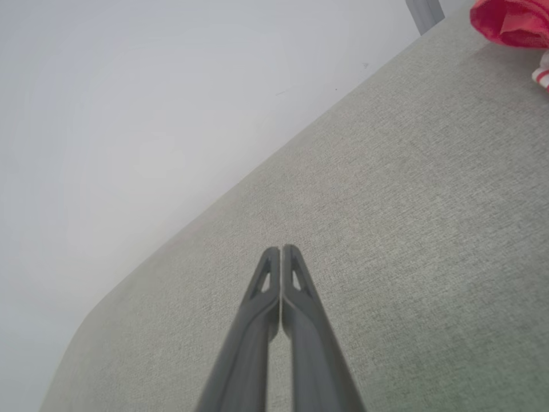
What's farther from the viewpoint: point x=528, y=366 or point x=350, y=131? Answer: point x=350, y=131
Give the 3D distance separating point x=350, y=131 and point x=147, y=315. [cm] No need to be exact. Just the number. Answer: 33
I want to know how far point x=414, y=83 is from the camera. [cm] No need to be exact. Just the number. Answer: 28
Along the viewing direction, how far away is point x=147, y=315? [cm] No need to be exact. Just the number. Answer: 36
